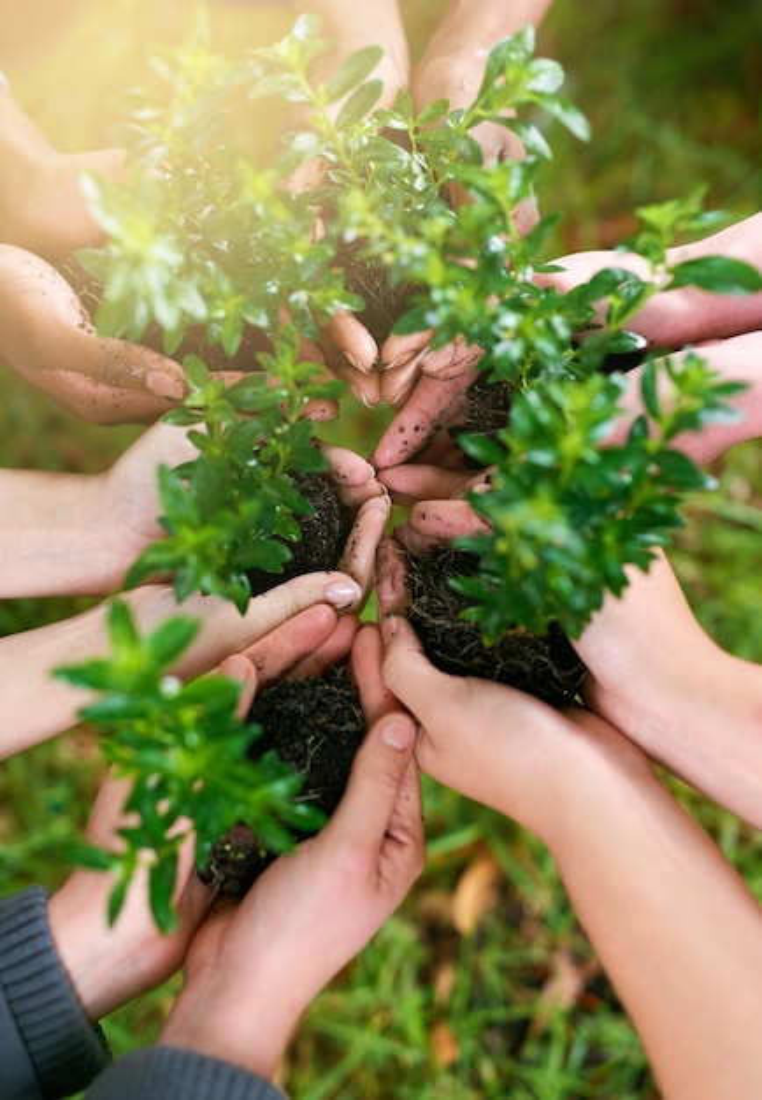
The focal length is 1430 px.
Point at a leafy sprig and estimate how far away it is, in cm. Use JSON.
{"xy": [176, 759], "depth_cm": 50.5}
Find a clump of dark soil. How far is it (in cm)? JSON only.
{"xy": [302, 745], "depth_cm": 67.1}
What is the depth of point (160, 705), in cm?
49.3
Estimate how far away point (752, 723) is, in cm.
64.0
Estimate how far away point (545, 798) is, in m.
0.64
